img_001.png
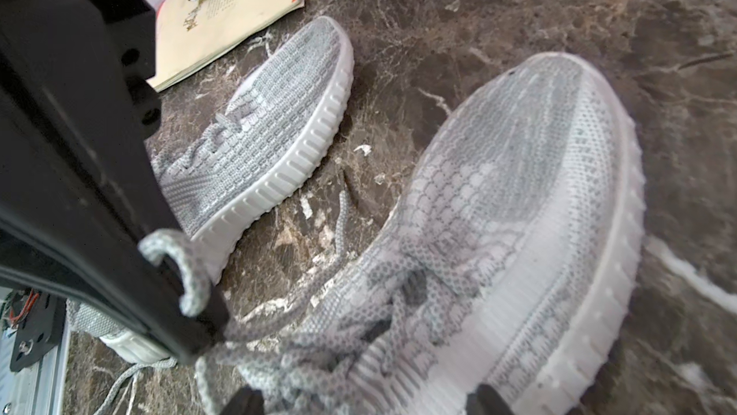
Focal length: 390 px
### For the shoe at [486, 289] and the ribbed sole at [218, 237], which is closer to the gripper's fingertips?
The shoe

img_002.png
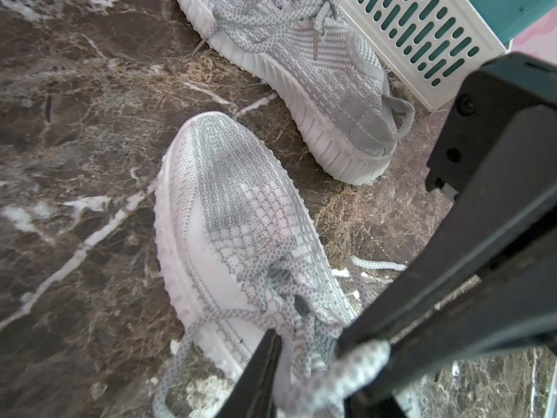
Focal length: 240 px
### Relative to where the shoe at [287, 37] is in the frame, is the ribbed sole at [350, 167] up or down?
Down

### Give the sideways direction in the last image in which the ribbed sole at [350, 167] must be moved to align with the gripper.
Left

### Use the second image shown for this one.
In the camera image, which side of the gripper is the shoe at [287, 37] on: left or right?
Left

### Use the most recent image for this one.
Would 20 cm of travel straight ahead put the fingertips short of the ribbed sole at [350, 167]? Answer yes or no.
No

